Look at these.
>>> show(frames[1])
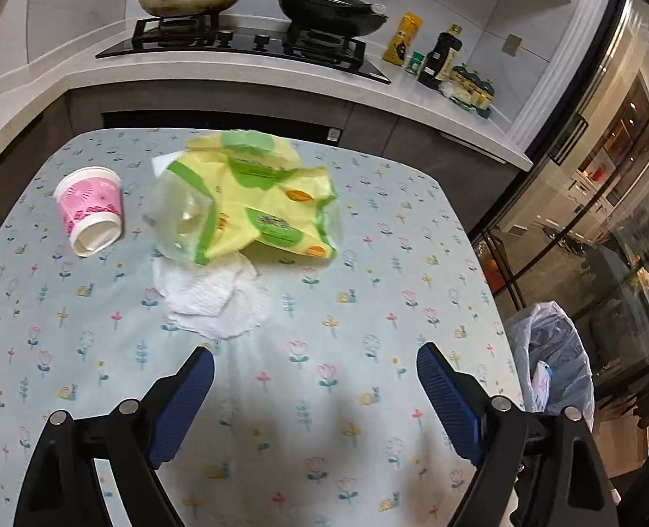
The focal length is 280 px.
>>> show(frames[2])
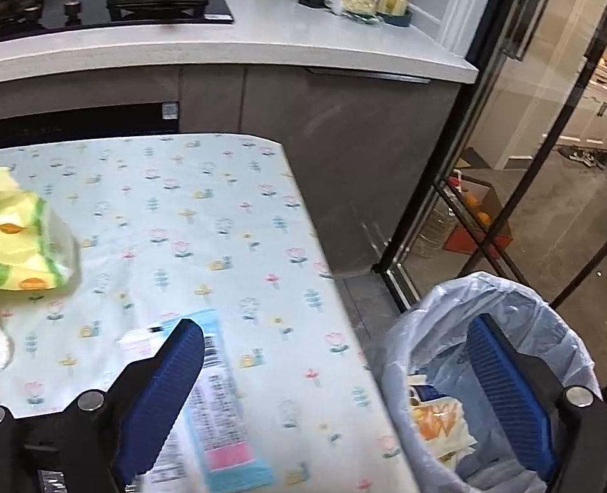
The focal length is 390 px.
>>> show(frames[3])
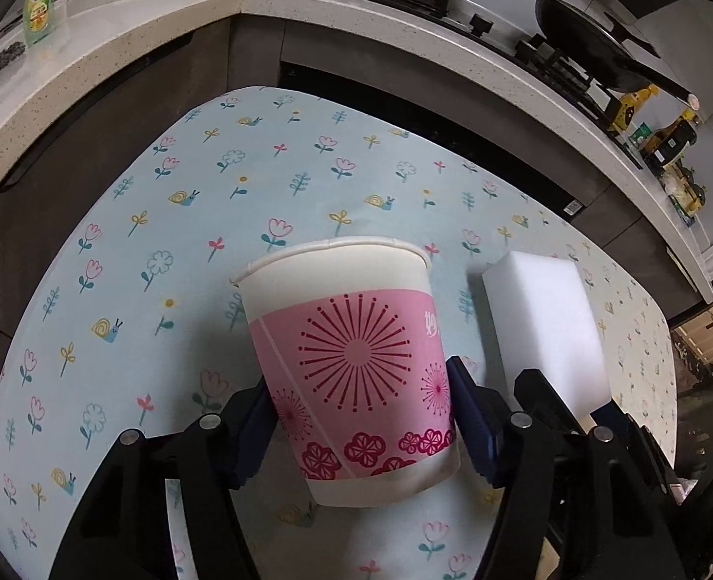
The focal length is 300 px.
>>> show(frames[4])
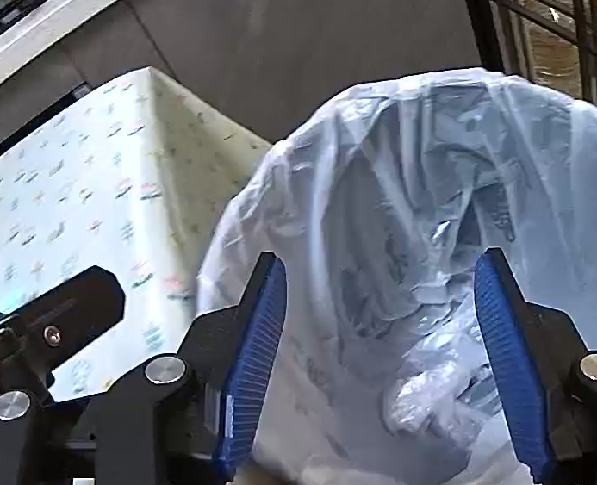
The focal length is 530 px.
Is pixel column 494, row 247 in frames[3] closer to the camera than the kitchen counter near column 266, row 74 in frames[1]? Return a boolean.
true
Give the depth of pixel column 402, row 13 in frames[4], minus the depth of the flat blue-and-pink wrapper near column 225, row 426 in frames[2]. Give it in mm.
600 millimeters
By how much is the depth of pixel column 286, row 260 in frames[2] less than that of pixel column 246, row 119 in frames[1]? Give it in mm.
191 millimeters
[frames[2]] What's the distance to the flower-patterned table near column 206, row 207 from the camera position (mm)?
397 millimeters
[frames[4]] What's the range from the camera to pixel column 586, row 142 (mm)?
254 millimeters
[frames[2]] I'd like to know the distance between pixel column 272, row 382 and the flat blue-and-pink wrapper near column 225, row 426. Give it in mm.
59 millimeters
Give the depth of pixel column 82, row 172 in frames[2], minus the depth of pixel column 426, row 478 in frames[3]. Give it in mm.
318 millimeters
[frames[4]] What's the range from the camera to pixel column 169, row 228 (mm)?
356 millimeters
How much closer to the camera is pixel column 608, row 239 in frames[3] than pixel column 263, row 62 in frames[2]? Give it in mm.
164 millimeters
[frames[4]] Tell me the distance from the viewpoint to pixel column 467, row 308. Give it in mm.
479 millimeters
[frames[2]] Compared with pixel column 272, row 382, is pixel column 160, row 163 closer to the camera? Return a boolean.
false
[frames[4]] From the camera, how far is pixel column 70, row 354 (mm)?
139 millimeters
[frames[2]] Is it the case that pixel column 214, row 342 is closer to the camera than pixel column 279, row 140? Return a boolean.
true
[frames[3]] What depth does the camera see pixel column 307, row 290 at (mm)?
87 millimeters
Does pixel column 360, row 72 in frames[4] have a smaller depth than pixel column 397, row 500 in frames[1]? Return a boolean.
false
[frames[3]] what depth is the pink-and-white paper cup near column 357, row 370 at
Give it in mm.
83 millimeters
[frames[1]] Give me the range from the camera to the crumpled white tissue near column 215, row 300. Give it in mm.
210 millimeters
